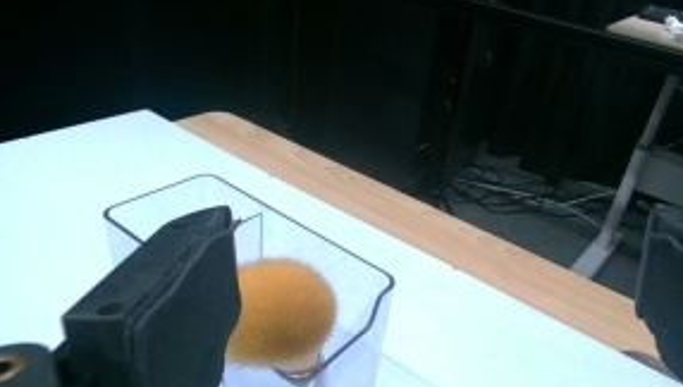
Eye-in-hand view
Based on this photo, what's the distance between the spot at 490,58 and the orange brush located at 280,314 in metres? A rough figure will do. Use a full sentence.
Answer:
Between the spot at 490,58 and the orange brush located at 280,314, the distance is 1.6 m.
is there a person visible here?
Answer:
no, nobody's in view
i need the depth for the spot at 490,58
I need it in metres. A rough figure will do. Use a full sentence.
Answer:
The spot at 490,58 is at a depth of 1.6 m.
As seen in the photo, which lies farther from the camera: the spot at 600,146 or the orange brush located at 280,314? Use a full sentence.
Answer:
Of the spot at 600,146 and the orange brush located at 280,314, the one sitting further away is the spot at 600,146.
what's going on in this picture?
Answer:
a gripper is over a white table by a clear container with a fluffy orange brush-like thing in it, with a dark background and cables on the floor.
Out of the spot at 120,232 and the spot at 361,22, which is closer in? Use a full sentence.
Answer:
Of the two, the spot at 120,232 and the spot at 361,22, the one nearest the camera is the spot at 120,232.
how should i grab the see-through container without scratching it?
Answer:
gently, by its sides
